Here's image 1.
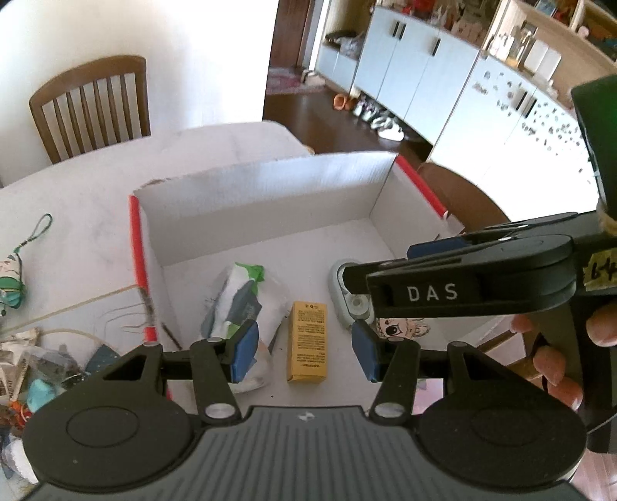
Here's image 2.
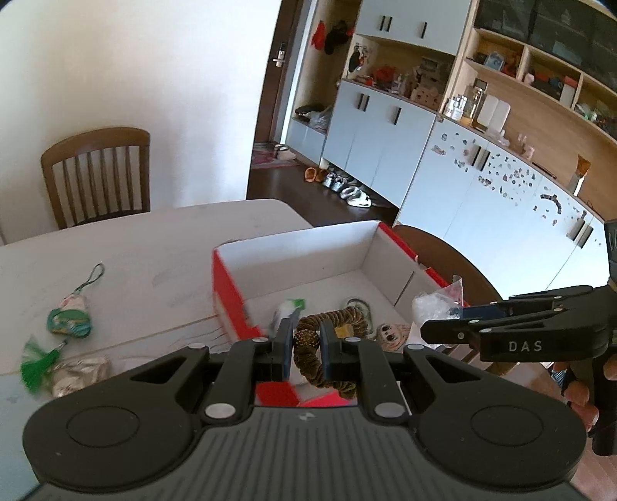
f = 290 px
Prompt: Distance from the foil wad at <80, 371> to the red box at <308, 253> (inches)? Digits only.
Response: 14.2

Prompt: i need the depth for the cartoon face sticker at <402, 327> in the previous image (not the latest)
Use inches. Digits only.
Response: 10.8

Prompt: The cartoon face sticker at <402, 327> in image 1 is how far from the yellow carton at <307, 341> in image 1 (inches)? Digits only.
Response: 3.9

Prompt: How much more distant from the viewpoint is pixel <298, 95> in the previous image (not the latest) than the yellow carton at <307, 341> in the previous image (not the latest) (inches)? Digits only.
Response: 82.0

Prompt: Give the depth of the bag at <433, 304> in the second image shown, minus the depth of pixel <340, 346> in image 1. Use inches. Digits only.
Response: -2.6

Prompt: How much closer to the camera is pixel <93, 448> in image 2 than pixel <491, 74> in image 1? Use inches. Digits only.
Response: 45.4

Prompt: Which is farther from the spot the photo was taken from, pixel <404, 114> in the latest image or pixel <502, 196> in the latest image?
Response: pixel <404, 114> in the latest image

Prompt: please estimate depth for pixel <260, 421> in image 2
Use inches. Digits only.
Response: 2.2

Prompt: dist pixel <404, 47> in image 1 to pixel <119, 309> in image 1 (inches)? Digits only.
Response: 90.4

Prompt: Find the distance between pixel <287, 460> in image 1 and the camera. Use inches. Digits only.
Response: 1.7

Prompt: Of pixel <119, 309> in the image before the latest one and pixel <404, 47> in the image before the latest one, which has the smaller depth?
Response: pixel <119, 309> in the image before the latest one

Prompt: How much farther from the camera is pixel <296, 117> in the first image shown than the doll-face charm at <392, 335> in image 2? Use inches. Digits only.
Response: 65.1

